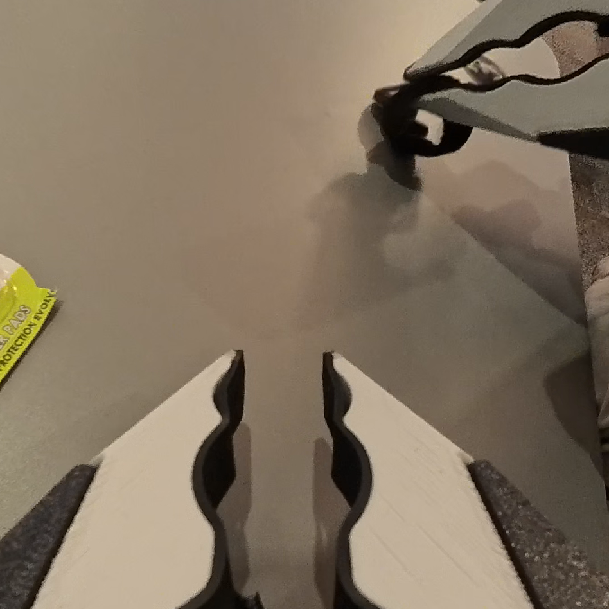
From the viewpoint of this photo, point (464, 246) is twenty-eight centimetres away.
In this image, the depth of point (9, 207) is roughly twenty centimetres.
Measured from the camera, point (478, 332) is twenty-five centimetres away.
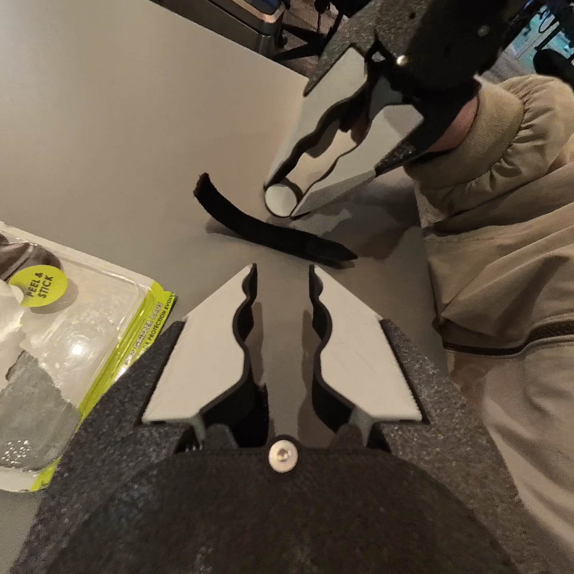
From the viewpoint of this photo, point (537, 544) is thirteen centimetres away.
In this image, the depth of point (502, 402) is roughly eighteen centimetres.
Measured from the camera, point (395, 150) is seventeen centimetres away.
